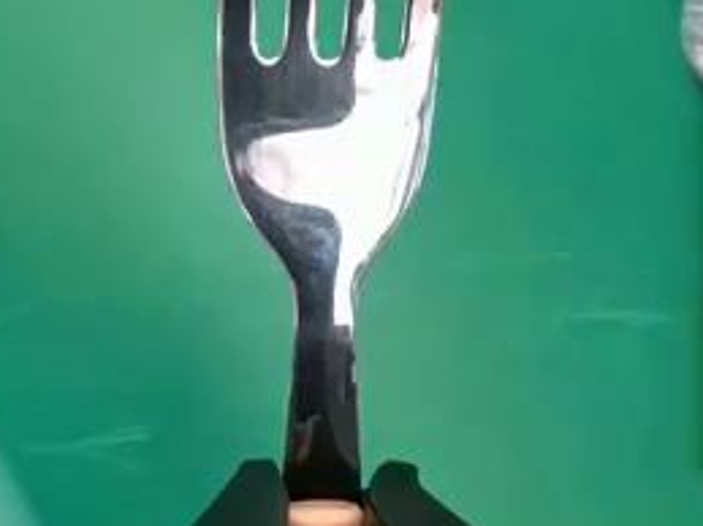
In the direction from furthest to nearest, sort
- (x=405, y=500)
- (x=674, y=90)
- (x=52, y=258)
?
(x=674, y=90) > (x=52, y=258) > (x=405, y=500)

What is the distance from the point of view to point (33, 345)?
275 millimetres

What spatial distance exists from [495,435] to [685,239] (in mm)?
95

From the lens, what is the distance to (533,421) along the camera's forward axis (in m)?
0.30

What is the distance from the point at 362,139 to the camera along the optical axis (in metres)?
0.10

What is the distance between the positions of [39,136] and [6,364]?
0.08m

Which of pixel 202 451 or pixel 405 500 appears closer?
pixel 405 500

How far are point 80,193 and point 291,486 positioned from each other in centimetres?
21.2

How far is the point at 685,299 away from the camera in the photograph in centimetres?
31.7

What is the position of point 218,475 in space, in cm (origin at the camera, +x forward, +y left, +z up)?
(28.0, 4.4, -7.0)

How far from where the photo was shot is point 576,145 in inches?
12.51

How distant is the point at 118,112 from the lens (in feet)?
0.95

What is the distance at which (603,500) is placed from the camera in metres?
0.30

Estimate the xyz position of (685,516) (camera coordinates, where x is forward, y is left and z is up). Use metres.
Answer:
(0.307, -0.112, -0.087)

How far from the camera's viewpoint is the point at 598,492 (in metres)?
0.30

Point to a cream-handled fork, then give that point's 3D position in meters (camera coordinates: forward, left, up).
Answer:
(324, 161), at (0.104, 0.004, 0.012)

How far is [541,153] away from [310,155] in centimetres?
22.4
